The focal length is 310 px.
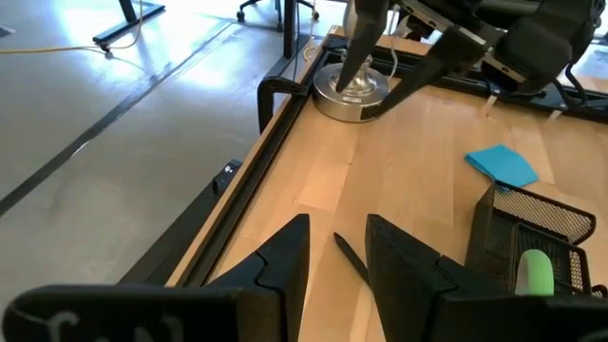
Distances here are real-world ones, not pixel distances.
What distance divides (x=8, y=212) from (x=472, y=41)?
181.3cm

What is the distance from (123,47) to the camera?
2.296m

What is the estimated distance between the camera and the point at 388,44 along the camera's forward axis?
646 millimetres

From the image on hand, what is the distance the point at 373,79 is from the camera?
509 mm

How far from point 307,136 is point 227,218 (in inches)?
7.17

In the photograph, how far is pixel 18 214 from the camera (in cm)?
131.6

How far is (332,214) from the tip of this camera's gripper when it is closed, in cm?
26.2

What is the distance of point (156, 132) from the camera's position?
171.1 cm

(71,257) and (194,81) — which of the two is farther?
(194,81)

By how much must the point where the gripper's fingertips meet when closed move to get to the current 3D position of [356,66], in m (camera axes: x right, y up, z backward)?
(0.029, 0.104, -0.132)

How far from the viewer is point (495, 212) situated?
380mm

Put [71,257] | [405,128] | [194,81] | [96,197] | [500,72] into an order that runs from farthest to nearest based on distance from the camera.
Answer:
[194,81] > [96,197] > [71,257] > [405,128] > [500,72]

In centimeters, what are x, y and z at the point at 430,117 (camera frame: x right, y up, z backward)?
(20.7, 9.5, -51.2)

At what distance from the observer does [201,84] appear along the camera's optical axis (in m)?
2.054

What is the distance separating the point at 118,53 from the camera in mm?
2240

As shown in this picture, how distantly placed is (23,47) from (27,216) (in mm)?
1646

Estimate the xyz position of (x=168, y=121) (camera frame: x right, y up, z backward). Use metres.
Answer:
(-0.803, 0.309, -1.780)

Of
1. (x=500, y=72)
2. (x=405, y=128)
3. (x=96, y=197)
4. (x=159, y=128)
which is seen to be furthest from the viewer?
(x=159, y=128)

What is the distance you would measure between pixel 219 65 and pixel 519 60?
228.9 cm

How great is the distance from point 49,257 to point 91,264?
0.568ft

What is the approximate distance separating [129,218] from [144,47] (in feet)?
5.271

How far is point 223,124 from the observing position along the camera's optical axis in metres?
1.784

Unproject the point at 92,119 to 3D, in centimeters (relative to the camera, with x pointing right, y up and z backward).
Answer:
(-123.1, 31.7, -175.0)

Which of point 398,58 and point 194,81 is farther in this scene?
point 194,81

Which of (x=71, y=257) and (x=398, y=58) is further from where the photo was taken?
(x=71, y=257)

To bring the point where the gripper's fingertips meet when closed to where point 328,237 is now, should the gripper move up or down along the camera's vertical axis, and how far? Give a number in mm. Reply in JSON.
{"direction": "down", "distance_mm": 52}

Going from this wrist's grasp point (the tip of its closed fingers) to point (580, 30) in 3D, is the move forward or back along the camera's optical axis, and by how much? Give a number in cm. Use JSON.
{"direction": "forward", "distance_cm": 7.4}
